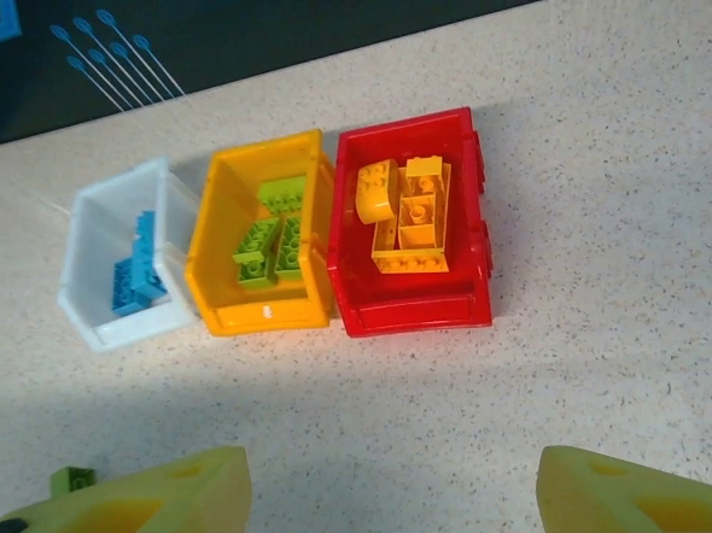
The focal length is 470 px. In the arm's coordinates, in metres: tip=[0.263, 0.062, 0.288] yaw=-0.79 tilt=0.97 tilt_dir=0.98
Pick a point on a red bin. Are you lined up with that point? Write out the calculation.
Red bin: pixel (414, 311)
Going straight down, the gripper lands at: (506, 517)
Gap right in the image ≈ -0.051 m
Gap up in the image ≈ 0.148 m
Image right, in the arm's axes = (cos(yaw), sin(yaw)) = (cos(-0.79), sin(-0.79)) = (0.704, -0.710)
Image up, in the arm's axes = (-sin(yaw), cos(yaw)) = (0.710, 0.704)
Move = gap right × image right + gap up × image up = -0.051 × (0.704, -0.710) + 0.148 × (0.710, 0.704) = (0.069, 0.140) m
Target = tip + move = (0.263, 0.062) + (0.069, 0.140) = (0.332, 0.202) m
Distance to move = √(0.069² + 0.140²) = 0.156 m
Lined up (within 0.02 m)? 0.156 ≥ 0.02, so no
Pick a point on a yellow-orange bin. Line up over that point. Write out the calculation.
Yellow-orange bin: pixel (263, 316)
Going straight down, the gripper lands at: (506, 517)
Gap right in the image ≈ -0.189 m
Gap up in the image ≈ 0.165 m
Image right, in the arm's axes = (cos(yaw), sin(yaw)) = (cos(-0.79), sin(-0.79)) = (0.704, -0.710)
Image up, in the arm's axes = (-sin(yaw), cos(yaw)) = (0.710, 0.704)
Move = gap right × image right + gap up × image up = -0.189 × (0.704, -0.710) + 0.165 × (0.710, 0.704) = (-0.016, 0.250) m
Target = tip + move = (0.263, 0.062) + (-0.016, 0.250) = (0.247, 0.312) m
Distance to move = √((-0.016)² + 0.250²) = 0.251 m
Lined up to begin with (within 0.02 m)? 0.251 ≥ 0.02, so no
